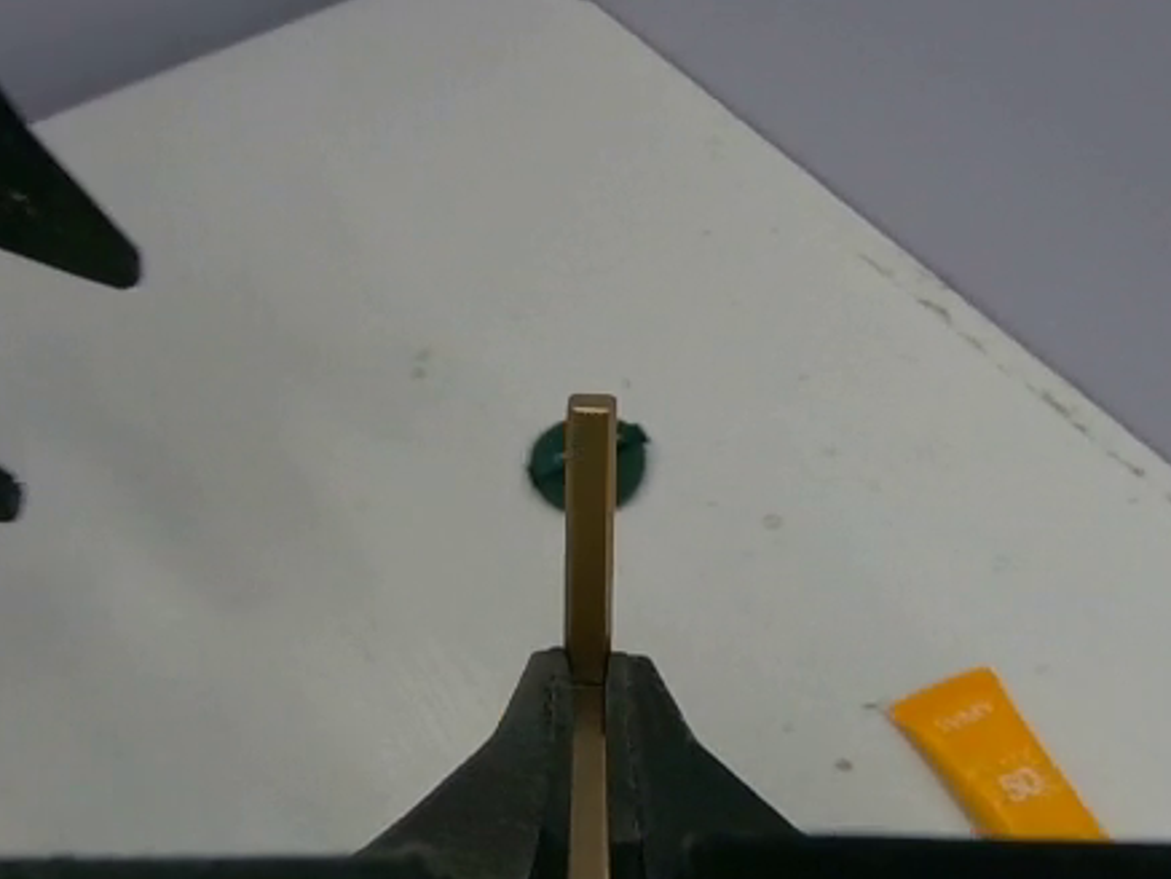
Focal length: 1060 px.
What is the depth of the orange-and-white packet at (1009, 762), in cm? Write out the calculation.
Physical size ≈ 3.8 cm
Edge pixels: (955, 800), (1041, 741)
Apparent size = sqrt((1041 - 955)^2 + (800 - 741)^2) = 104 px
Distance from the camera = focal length * physical size / apparent size = 1060 * 3.8 / 104 = 38.7 cm
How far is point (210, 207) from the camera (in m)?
0.57
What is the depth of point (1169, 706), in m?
0.39
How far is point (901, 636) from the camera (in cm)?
41.3
